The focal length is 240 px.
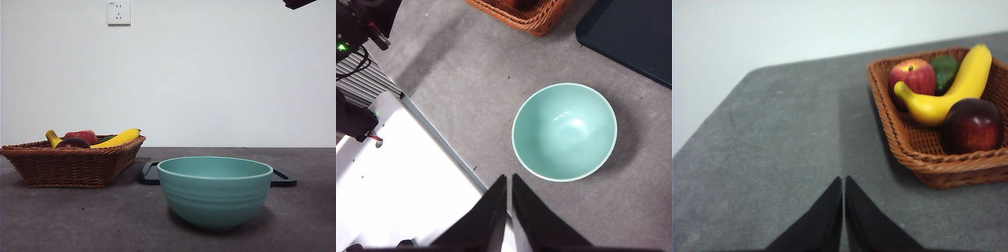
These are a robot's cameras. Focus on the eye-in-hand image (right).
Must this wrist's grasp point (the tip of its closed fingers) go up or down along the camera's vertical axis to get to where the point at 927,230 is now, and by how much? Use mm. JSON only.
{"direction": "down", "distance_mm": 65}

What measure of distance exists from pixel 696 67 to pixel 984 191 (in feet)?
2.490

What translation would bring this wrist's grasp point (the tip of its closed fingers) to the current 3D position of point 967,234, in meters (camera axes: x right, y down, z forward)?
(0.107, 0.065, 0.086)

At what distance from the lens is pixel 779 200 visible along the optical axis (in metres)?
0.269

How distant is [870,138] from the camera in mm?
343

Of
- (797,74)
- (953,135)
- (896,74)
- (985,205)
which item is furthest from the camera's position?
(797,74)

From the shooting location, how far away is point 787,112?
1.455 feet

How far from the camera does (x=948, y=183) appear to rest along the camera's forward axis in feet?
0.764

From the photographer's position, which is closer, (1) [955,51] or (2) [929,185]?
(2) [929,185]

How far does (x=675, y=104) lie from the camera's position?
29.24 inches

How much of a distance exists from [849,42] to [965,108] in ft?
1.603

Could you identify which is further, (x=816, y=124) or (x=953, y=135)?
(x=816, y=124)

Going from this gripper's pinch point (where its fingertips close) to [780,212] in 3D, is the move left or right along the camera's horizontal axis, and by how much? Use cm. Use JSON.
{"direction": "left", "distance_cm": 6.9}

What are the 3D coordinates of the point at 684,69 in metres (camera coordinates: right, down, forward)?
(-0.462, -0.163, 0.692)

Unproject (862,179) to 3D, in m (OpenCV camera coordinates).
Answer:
(0.021, 0.063, 0.279)

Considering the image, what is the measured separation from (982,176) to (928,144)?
0.080 m

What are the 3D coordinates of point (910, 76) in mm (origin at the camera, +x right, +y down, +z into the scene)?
(91, -69, 328)

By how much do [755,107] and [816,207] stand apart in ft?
1.409

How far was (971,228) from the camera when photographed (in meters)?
0.213

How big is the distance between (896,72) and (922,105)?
0.077m

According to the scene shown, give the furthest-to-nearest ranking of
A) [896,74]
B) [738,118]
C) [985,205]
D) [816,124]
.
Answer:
[738,118] → [816,124] → [896,74] → [985,205]

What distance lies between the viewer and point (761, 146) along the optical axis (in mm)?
363

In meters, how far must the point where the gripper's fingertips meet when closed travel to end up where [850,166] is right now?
0.177

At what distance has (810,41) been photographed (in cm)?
66.6

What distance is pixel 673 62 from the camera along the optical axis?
0.677 meters

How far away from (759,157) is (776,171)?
0.151ft

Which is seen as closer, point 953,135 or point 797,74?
point 953,135
